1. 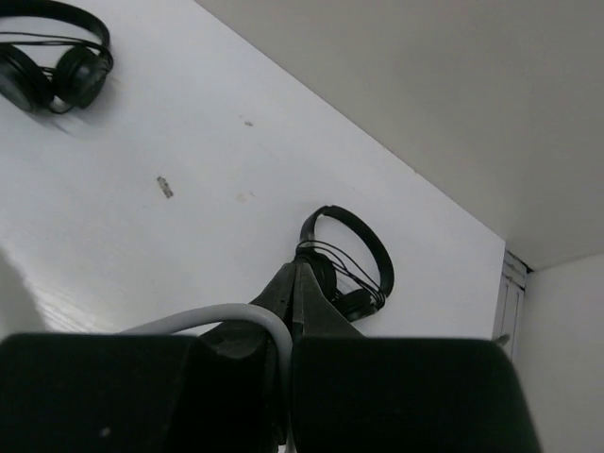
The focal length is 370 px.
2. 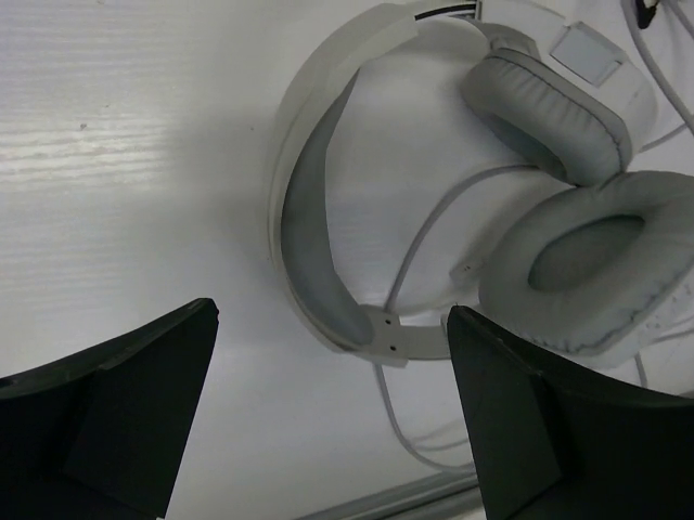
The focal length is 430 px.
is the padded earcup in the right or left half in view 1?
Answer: left
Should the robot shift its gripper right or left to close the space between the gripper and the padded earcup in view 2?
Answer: right
